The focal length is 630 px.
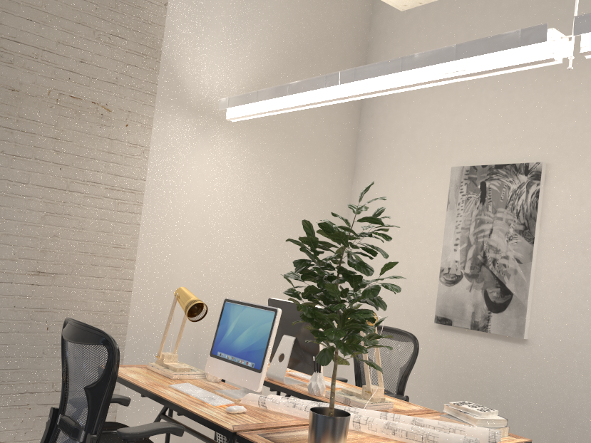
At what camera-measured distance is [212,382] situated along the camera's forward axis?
11.5 feet

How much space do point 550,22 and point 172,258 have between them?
308 centimetres

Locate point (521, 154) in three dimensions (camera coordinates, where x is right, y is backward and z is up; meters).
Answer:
(1.57, -4.41, 0.46)

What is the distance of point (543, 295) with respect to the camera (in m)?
4.14

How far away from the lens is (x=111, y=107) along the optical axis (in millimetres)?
4191

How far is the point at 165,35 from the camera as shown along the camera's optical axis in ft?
14.6

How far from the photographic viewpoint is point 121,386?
426 centimetres

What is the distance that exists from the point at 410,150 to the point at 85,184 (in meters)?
2.56

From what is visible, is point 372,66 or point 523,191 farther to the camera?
point 523,191

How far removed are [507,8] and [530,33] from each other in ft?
7.54

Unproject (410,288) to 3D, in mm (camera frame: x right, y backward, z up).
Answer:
(908, -4985, -528)

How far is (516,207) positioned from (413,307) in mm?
1135

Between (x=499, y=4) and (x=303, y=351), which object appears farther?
(x=499, y=4)

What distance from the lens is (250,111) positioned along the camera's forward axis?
4.17 meters

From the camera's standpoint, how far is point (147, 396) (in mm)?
3122

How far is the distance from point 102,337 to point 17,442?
180 cm

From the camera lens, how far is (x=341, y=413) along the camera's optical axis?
8.19ft

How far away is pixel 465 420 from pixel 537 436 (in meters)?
1.34

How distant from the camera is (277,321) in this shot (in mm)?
3089

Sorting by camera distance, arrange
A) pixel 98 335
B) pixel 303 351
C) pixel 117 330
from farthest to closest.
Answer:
1. pixel 117 330
2. pixel 303 351
3. pixel 98 335

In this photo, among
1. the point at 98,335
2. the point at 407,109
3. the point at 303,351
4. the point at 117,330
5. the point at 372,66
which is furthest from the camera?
the point at 407,109

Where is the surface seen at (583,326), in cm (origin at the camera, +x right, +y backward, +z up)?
(179, -391, -65)

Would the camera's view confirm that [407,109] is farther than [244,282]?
Yes
